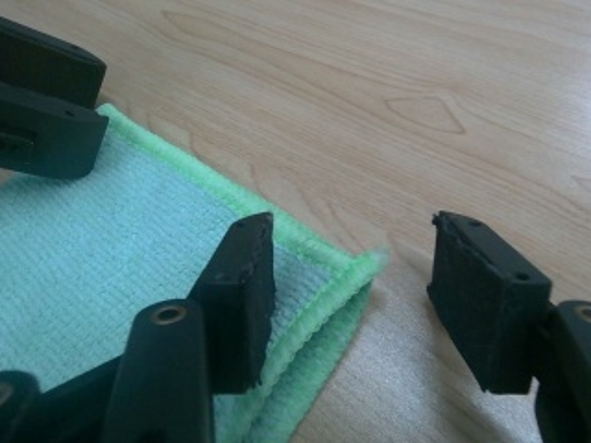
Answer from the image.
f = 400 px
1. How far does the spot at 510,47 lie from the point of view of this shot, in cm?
~15.7 centimetres
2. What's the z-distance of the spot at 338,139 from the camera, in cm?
~14.2 centimetres
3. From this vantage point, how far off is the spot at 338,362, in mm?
~95 millimetres
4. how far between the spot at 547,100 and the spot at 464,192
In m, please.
~0.054 metres
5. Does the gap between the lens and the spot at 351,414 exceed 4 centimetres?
Yes
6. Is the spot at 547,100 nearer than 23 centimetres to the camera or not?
Yes
